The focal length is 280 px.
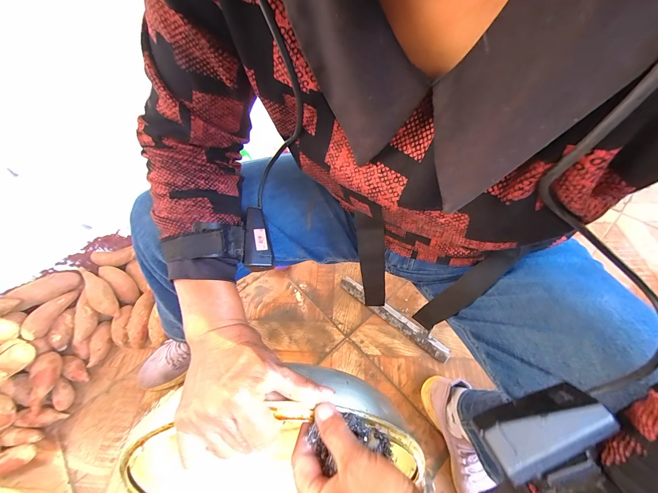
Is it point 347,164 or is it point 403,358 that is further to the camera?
point 403,358

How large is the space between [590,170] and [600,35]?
2.18 inches

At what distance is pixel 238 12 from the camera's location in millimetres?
172

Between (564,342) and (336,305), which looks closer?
(564,342)

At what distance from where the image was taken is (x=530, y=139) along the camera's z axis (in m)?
0.12

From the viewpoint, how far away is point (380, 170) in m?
0.21

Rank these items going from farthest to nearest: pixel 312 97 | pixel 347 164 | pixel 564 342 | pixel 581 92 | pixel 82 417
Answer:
pixel 82 417, pixel 564 342, pixel 347 164, pixel 312 97, pixel 581 92

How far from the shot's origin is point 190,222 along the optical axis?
0.28 meters

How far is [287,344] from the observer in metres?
0.69

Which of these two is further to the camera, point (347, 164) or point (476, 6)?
point (347, 164)

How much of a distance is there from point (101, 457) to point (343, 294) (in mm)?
621

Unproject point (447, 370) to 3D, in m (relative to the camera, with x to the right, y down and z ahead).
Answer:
(0.267, 0.281, 0.632)

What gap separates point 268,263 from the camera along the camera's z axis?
0.30 metres

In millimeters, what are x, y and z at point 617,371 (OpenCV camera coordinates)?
(223, 97, 216)

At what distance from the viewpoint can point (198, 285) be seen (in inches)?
10.58

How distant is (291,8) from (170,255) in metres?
0.23

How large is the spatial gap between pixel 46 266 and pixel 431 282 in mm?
902

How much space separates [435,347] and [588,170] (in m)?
0.60

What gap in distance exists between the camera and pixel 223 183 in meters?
0.30

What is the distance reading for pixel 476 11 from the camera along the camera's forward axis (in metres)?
0.14

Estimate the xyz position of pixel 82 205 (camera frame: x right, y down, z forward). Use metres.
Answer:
(-0.584, -0.096, 0.663)

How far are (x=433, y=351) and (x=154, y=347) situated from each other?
684mm

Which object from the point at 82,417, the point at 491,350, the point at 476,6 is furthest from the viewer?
the point at 82,417
